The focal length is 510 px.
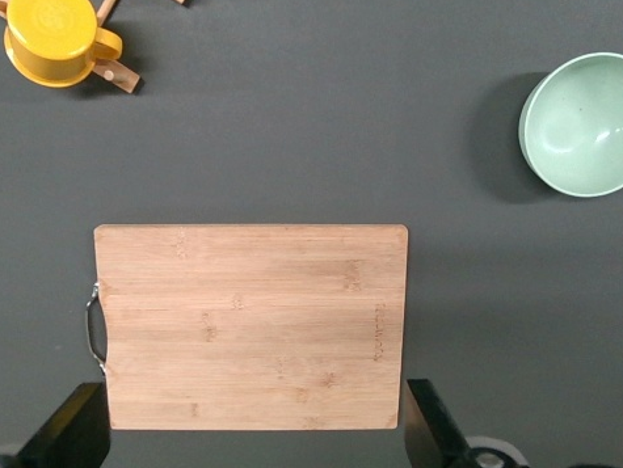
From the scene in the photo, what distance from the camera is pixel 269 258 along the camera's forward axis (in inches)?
21.21

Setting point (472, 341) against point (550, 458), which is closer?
point (472, 341)

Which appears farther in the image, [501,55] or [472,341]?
[472,341]

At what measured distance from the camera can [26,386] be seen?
571 millimetres

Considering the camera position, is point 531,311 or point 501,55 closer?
point 501,55

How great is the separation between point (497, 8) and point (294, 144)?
0.243 metres

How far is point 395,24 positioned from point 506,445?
0.497m

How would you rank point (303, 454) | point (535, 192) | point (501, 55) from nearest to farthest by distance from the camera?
point (501, 55)
point (535, 192)
point (303, 454)

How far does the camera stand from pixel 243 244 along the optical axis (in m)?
0.534

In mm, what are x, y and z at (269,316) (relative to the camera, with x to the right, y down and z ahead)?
(-46, 89, 554)

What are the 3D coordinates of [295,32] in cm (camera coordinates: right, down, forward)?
(-1.6, -20.2, 50.0)

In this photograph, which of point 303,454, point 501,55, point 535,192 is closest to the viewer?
point 501,55

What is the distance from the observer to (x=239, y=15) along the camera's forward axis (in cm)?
49.4

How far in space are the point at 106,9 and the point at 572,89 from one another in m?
0.470

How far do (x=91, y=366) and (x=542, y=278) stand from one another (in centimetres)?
51.6

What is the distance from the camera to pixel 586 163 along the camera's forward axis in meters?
0.529

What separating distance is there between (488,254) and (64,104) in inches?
18.70

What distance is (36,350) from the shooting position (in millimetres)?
562

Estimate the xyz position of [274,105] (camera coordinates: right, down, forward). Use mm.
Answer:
(-38, -132, 515)

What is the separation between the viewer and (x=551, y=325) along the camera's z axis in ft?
1.924

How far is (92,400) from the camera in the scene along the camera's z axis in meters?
0.137

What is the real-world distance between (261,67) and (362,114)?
0.113m

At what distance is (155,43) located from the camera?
495mm
